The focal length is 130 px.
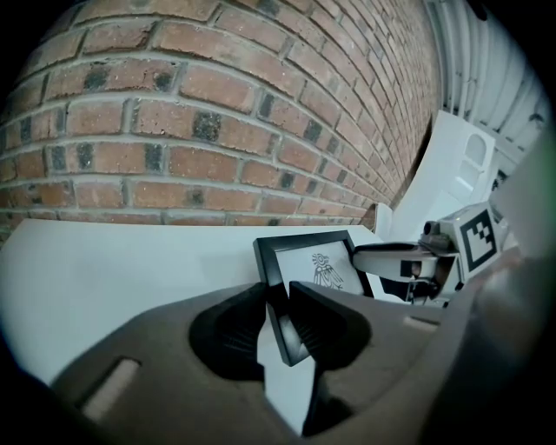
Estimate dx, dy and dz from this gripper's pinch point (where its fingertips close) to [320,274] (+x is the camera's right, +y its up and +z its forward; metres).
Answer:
(0.036, -0.003, 0.017)

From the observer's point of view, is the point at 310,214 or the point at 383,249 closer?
the point at 383,249

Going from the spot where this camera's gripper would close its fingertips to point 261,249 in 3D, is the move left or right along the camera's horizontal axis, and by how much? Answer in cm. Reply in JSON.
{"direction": "left", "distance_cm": 2.2}

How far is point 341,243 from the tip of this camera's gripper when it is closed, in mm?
89

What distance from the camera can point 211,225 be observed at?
0.826 ft

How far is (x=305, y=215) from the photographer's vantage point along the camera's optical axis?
0.391 m

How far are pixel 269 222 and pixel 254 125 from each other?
0.219 metres

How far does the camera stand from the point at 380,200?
712mm

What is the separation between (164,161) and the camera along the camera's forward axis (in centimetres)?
14.8

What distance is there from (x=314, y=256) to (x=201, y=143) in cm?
21.7

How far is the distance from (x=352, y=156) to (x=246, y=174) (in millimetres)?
319

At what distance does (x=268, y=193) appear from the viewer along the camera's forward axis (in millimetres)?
278

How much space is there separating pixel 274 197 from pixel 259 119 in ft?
0.525

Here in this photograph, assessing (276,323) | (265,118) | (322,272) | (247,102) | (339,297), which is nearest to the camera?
(339,297)

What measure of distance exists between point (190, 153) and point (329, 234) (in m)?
0.226

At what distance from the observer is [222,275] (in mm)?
166

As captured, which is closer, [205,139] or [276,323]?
[276,323]

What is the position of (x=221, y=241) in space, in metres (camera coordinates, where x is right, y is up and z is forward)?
(-0.099, -0.036, 0.218)

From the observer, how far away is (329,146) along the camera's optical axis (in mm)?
281

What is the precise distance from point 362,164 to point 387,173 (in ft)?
1.030

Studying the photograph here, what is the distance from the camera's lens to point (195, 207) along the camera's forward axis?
0.215 metres

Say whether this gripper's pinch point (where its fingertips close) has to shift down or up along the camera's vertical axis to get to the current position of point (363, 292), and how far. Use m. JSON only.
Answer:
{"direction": "down", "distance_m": 0.034}

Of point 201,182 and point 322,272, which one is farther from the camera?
point 201,182

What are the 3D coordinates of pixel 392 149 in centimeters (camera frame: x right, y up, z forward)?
(51.9, 32.4, 43.8)

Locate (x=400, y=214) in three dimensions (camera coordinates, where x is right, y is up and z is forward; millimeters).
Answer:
(990, 50, 835)

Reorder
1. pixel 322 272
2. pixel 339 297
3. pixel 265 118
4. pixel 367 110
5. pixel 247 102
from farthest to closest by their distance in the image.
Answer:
pixel 367 110, pixel 265 118, pixel 247 102, pixel 322 272, pixel 339 297

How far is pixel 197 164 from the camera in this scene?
178mm
